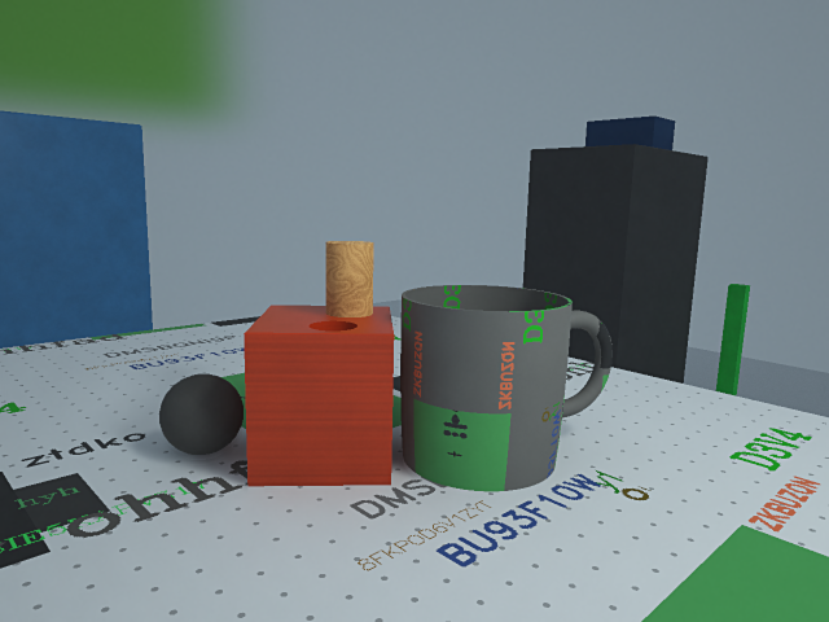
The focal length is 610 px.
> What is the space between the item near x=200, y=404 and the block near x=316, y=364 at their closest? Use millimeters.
10
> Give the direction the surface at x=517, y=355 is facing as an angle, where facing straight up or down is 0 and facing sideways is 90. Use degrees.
90
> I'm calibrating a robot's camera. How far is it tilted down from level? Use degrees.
10
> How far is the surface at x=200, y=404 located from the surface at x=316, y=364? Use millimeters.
70
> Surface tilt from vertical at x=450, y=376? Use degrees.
1
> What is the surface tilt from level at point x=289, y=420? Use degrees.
90
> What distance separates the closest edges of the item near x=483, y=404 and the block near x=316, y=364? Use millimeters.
5
